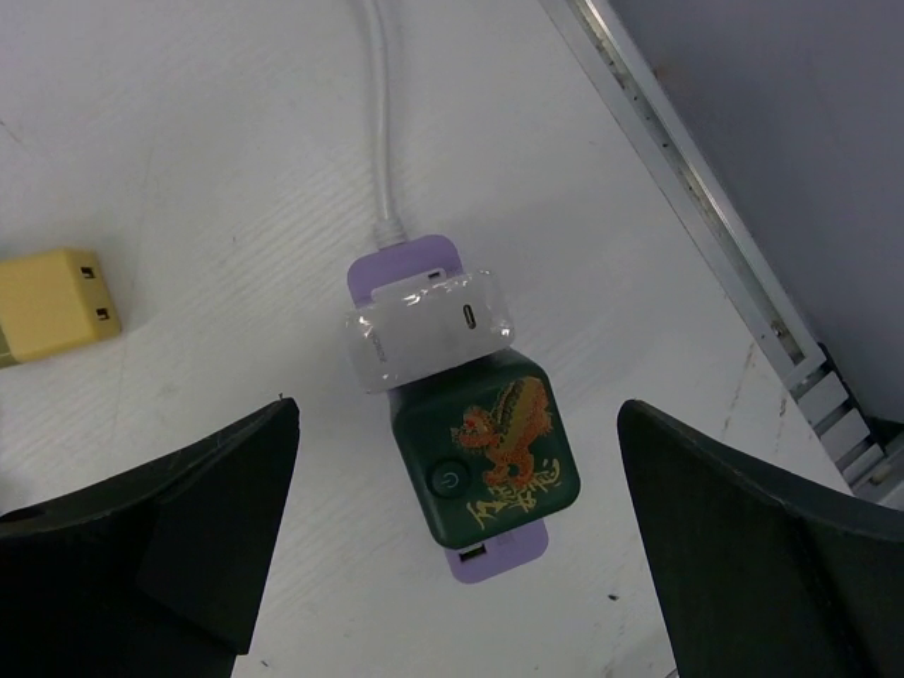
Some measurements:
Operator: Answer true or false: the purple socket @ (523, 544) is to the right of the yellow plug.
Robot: true
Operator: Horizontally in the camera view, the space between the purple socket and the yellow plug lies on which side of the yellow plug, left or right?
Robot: right
